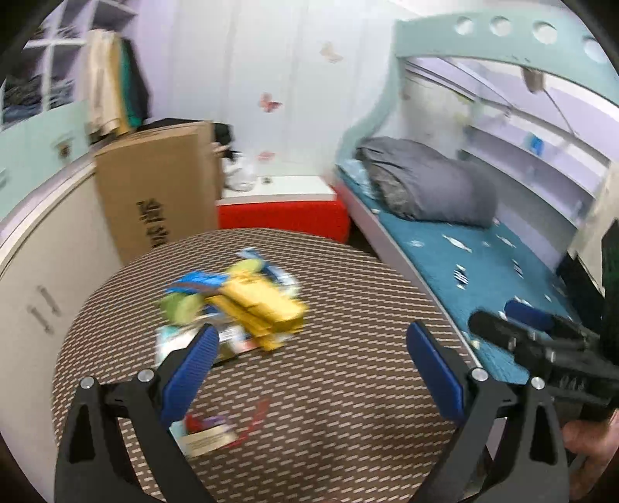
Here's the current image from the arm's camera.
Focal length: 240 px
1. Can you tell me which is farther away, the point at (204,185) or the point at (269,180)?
The farther one is the point at (269,180).
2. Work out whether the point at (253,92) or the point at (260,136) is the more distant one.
The farther one is the point at (260,136).
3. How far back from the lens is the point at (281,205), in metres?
1.289 metres.
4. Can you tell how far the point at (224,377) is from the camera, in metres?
Somewhere near 0.218 metres.
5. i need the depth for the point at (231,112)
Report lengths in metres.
I'd say 1.175 metres.
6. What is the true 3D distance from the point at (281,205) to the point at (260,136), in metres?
Best guess: 0.498 metres.
